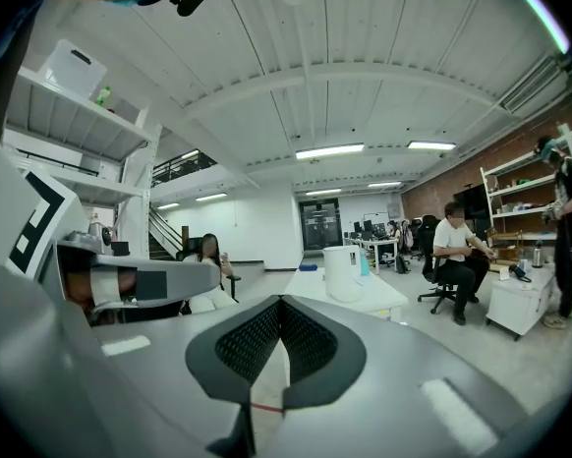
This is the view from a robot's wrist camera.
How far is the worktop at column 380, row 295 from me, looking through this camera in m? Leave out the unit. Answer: 0.60
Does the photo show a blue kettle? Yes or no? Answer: No.
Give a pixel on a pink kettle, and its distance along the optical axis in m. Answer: Can't see any pink kettle.
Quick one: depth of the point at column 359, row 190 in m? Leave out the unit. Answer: 4.93
